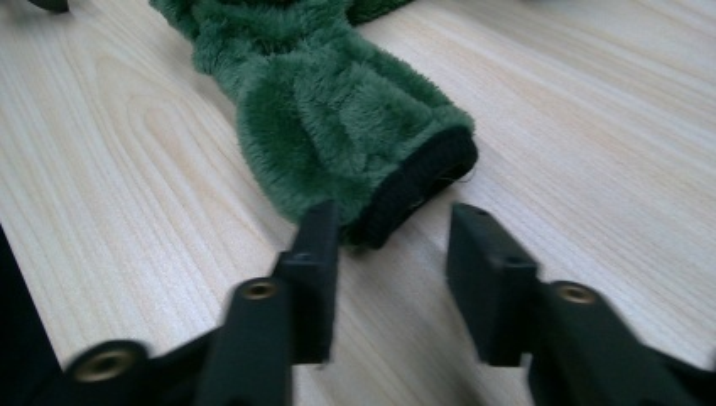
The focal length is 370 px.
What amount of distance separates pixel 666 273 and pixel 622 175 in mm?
33

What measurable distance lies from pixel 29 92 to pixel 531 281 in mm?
235

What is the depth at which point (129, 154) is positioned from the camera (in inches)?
6.05

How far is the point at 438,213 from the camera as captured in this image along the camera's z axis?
12.4 centimetres

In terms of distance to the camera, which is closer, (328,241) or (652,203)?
(328,241)

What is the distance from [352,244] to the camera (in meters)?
0.12

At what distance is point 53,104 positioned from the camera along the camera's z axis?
0.17 meters

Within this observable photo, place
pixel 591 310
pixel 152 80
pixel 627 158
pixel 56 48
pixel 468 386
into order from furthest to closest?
pixel 56 48, pixel 152 80, pixel 627 158, pixel 468 386, pixel 591 310

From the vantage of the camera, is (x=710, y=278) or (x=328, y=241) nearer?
(x=328, y=241)

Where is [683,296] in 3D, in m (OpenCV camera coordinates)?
(0.092, 0.027, 0.103)

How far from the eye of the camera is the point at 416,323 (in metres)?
0.11

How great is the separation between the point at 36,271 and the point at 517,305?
165 mm

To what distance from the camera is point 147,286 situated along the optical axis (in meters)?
0.13

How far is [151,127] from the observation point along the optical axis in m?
0.16

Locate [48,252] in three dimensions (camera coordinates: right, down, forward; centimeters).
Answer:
(-11.8, 1.9, 13.9)

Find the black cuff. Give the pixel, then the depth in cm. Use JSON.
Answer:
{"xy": [417, 185], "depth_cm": 9.5}

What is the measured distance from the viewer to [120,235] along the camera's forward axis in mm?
138

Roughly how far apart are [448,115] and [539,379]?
0.06m
